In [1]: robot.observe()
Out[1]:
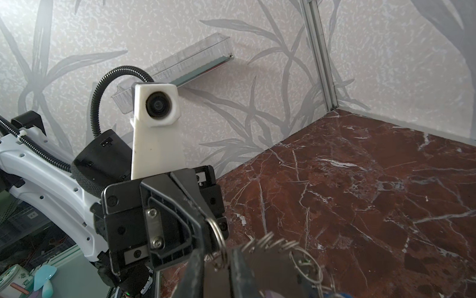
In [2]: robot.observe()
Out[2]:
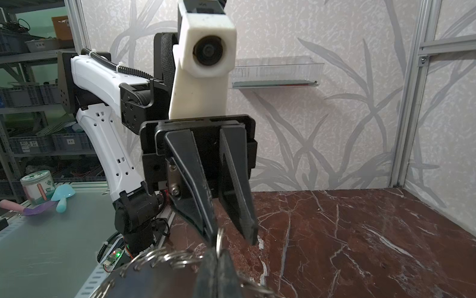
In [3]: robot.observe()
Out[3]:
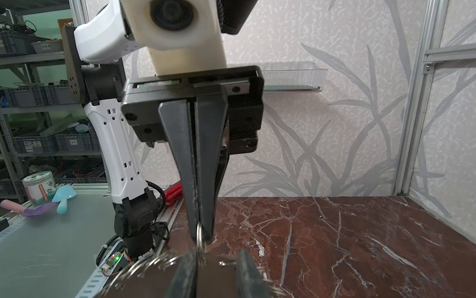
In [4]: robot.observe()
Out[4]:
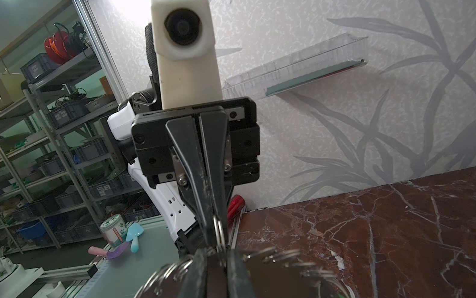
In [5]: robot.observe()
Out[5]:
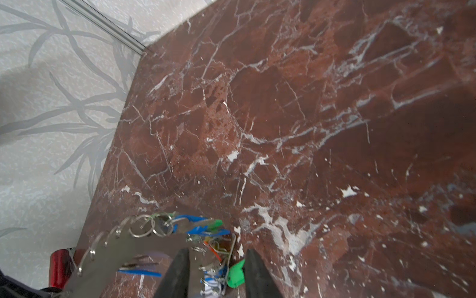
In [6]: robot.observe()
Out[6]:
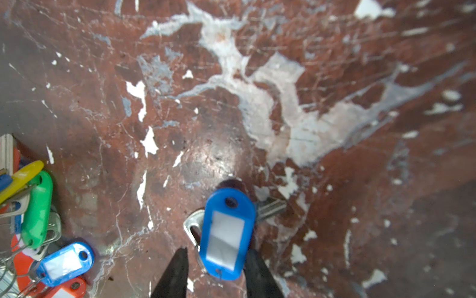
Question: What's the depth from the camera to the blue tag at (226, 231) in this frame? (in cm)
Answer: Estimated at 8.5 centimeters.

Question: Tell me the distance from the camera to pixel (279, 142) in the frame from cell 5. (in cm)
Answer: Estimated at 27.8 centimeters.

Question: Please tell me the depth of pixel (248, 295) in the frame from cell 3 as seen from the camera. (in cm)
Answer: Somewhere near 6.8 centimeters.

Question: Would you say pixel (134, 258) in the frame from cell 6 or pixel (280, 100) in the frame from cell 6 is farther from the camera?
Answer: My answer is pixel (134, 258) in the frame from cell 6.

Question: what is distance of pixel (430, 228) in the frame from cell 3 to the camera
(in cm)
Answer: That's 57.0 centimeters.

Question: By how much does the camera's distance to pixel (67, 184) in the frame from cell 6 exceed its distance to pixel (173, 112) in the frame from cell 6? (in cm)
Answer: Depth difference is 3.7 centimeters.

